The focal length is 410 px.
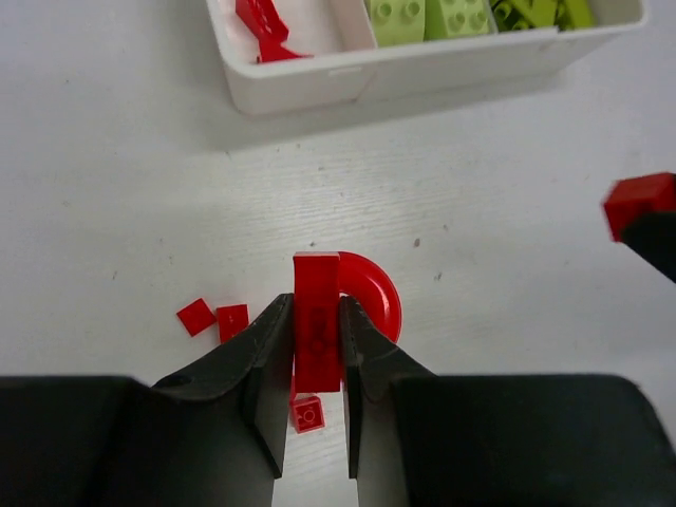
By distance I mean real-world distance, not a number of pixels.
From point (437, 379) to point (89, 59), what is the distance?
272 millimetres

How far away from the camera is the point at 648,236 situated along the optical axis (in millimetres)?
130

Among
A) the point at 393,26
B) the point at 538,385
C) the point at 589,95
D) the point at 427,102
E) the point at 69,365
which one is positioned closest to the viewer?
the point at 538,385

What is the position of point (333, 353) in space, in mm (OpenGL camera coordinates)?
(-2, -30, -133)

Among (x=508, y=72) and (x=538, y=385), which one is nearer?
(x=538, y=385)

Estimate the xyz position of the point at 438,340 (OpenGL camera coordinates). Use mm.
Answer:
(64, -53, -268)

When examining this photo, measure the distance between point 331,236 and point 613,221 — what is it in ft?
0.505

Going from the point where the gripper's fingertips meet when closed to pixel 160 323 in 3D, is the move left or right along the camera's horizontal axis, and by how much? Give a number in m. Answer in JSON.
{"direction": "left", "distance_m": 0.091}

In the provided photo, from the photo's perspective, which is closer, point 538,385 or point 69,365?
point 538,385

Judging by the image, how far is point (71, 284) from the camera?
0.212m

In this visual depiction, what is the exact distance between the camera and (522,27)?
258 mm

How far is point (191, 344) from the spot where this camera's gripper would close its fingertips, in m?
0.111

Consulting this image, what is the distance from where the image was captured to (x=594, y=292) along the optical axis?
1.019 feet

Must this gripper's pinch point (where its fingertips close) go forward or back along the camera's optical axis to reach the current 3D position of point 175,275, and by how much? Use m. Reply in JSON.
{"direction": "forward", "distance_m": 0.077}

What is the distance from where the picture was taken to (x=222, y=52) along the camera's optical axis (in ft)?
0.612

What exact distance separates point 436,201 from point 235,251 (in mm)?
138

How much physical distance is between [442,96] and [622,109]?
0.569 feet

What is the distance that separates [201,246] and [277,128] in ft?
0.283

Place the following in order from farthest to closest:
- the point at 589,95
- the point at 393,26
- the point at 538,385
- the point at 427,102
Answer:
the point at 589,95 → the point at 427,102 → the point at 393,26 → the point at 538,385

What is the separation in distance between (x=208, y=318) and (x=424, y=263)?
13.8cm

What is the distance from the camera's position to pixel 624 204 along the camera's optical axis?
0.431 feet

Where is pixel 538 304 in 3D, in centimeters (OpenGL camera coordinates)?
(14.1, -3.2, -29.4)

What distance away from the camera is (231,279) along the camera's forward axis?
0.235 m

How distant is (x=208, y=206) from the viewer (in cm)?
23.7

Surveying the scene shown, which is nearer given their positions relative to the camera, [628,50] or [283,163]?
[283,163]

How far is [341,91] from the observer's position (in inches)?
9.53

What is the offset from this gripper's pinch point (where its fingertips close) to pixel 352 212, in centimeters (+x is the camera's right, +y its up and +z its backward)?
(1.3, 4.6, -11.2)
